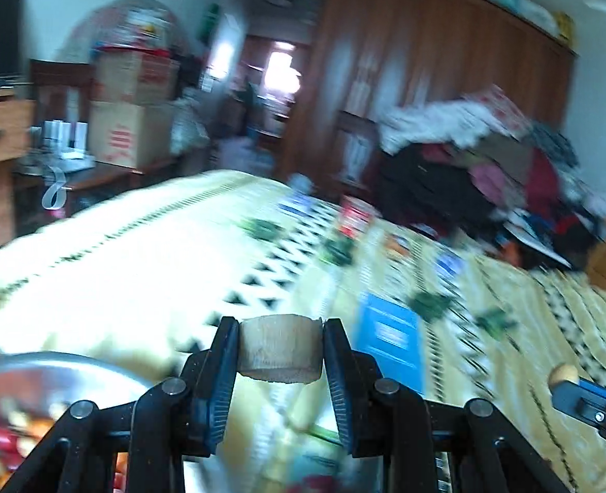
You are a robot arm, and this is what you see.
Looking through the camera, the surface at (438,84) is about 1.8 m away.
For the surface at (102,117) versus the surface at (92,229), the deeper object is the surface at (102,117).
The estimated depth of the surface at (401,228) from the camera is 1.3 m.
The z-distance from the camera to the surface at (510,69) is 1.6 m.
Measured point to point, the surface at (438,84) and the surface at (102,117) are 2.0 m apart.
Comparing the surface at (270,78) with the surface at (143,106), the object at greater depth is the surface at (270,78).
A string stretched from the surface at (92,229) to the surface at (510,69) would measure 2.5 m.
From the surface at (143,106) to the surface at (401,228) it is 1.3 m.
